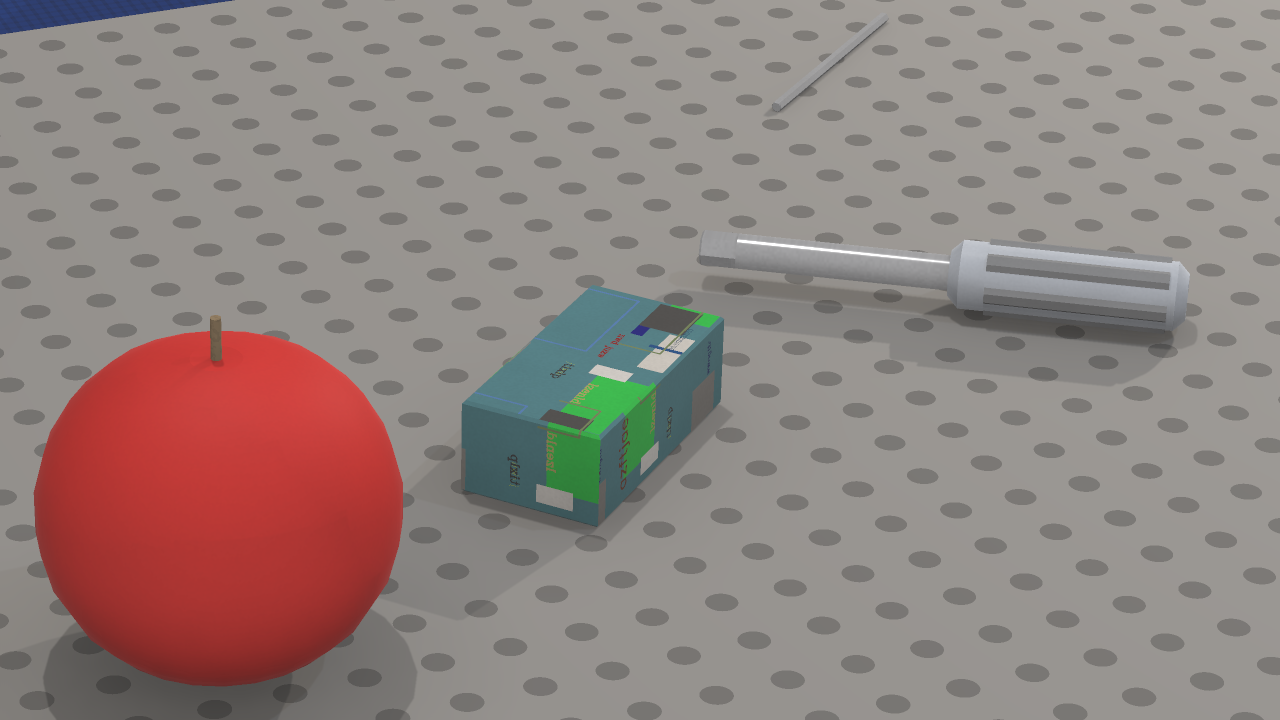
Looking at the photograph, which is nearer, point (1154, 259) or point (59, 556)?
point (59, 556)

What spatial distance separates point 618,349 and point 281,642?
15.6 centimetres

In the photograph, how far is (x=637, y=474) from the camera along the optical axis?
3.405ft

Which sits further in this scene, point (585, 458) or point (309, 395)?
point (585, 458)

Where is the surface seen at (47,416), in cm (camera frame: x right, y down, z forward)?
(-14.9, 1.4, 106.3)

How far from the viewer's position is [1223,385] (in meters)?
1.10

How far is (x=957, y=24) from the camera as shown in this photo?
4.245 ft

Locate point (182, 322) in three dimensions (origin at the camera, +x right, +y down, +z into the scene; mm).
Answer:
(-120, -10, 1110)

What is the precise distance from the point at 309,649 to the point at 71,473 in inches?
2.58

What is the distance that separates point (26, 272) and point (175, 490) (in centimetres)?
23.5

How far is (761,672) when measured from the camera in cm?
96.8

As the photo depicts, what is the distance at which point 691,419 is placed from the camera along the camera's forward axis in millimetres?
1063

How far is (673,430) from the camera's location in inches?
41.46

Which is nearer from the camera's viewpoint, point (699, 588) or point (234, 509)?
point (234, 509)

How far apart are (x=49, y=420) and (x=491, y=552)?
0.418 ft

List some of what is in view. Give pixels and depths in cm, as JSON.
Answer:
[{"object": "screwdriver", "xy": [988, 276], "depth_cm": 111.5}]

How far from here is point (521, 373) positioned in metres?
1.04

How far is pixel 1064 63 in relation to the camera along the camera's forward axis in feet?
4.17
